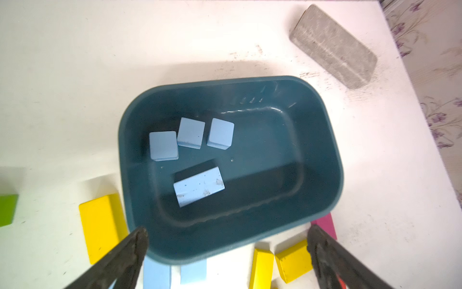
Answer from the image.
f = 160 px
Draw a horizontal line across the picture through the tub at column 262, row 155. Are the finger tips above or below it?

below

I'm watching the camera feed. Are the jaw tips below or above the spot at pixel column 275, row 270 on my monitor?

above

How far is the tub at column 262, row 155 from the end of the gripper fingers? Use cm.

16.6 cm

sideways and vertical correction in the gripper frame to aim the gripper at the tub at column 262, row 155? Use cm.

right: 5.3 cm / down: 4.2 cm

